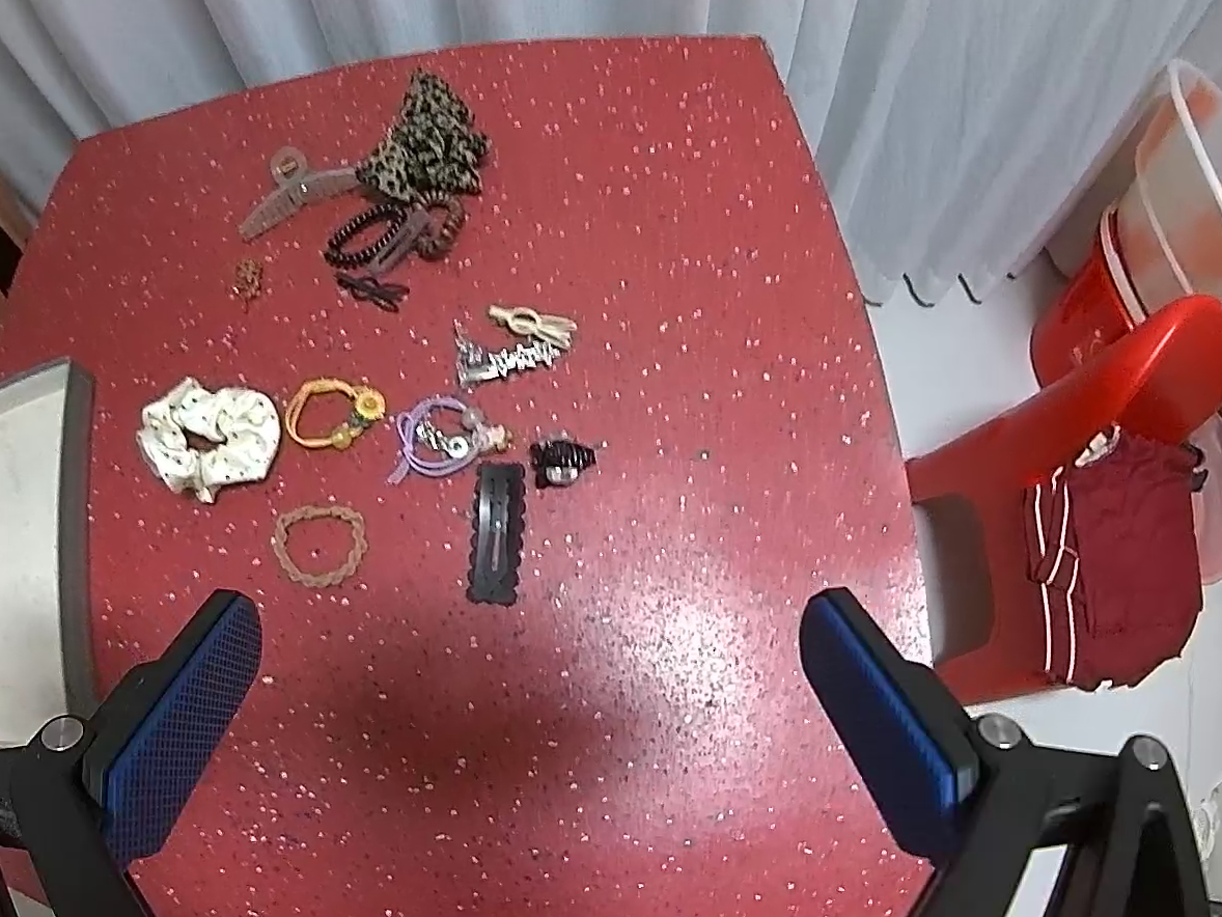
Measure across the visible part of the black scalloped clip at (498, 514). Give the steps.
Actual size ≈ 8.0 cm
Edge pixels: (492, 603), (502, 463)
Size in pixels = √((502 − 492)² + (603 − 463)²) = 140 px
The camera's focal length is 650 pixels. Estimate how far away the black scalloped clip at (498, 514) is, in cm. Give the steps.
Depth = focal length × actual size / size in pixels = 650 × 8.0 / 140 = 37.1 cm
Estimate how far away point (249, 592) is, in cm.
36.1
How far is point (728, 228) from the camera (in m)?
0.438
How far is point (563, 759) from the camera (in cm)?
31.1
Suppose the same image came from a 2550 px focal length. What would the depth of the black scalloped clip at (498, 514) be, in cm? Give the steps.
Depth = focal length × actual size / size in pixels = 2550 × 8.0 / 140 = 145.7 cm
